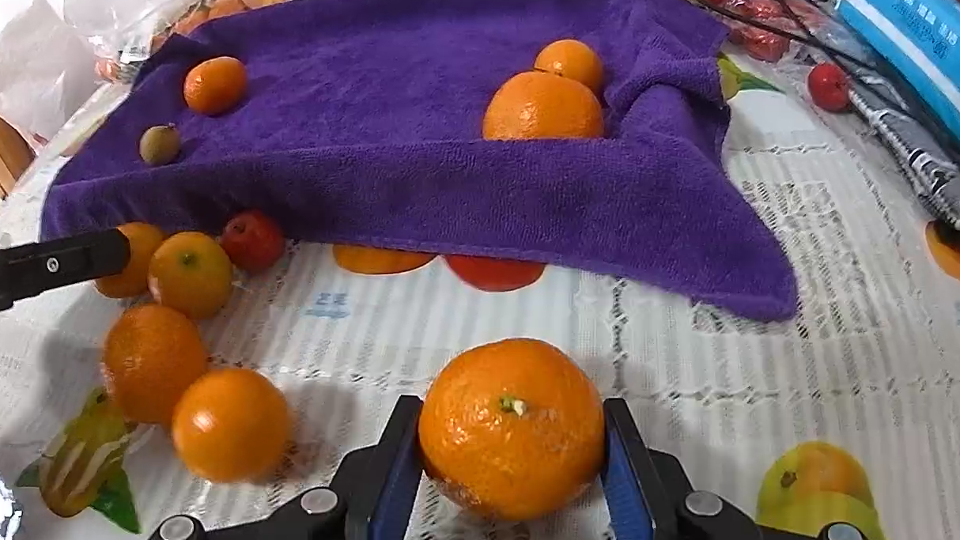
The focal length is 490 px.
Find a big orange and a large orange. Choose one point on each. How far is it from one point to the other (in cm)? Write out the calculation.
Big orange: at (232, 421), depth ~ 10.7 cm
Large orange: at (512, 414), depth ~ 9.6 cm
Difference across the image ~ 7.3 cm
Depth difference = 10.7 - 9.6 = 1.1 cm
Straight-line distance = sqrt(difference across the image**2 + depth difference**2) = sqrt(7.3**2 + 1.1**2) = 7.4 cm
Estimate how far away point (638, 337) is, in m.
0.14
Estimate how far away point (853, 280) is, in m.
0.15
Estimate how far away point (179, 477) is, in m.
0.12
